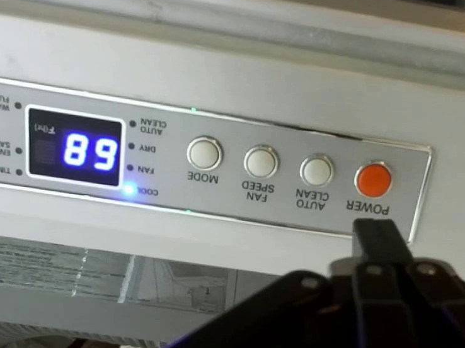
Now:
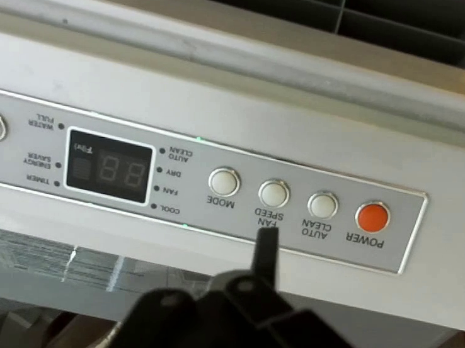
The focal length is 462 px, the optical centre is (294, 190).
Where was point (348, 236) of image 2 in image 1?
[348, 205]
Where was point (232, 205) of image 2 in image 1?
[215, 180]
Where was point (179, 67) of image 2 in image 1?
[144, 28]
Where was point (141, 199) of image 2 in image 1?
[114, 181]
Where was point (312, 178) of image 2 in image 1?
[302, 140]
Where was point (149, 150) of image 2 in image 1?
[117, 124]
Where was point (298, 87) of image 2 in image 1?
[279, 41]
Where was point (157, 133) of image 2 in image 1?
[125, 104]
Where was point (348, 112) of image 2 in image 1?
[336, 63]
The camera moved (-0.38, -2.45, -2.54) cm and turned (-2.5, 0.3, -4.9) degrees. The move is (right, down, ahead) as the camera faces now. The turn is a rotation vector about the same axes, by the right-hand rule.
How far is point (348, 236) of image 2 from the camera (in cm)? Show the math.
In image 1: (348, 205)
Lens distortion: small
Corrected for the turn = (348, 205) rotated by (2.5, -0.3, 4.9) degrees = (345, 189)
Shift in y = 189 - 236 = -47 px
Pixels from centre = 189 - 190 = -1 px
Depth = (focal length * move down - pixels from centre * move ahead) / shift = (462 * (-2.45) - (-1) * (-2.54)) / (-47) = (-1131.9 - 2.54) / (-47) = -1134.44 / (-47) = 24.1 cm
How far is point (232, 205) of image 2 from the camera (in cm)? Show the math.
In image 1: (215, 180)
Lens distortion: small
Corrected for the turn = (215, 180) rotated by (2.5, -0.3, 4.9) degrees = (214, 153)
Shift in y = 153 - 205 = -52 px
Pixels from centre = 153 - 190 = -37 px
Depth = (focal length * move down - pixels from centre * move ahead) / shift = (462 * (-2.45) - (-37) * (-2.54)) / (-52) = (-1131.9 - 93.98) / (-52) = -1225.88 / (-52) = 23.6 cm
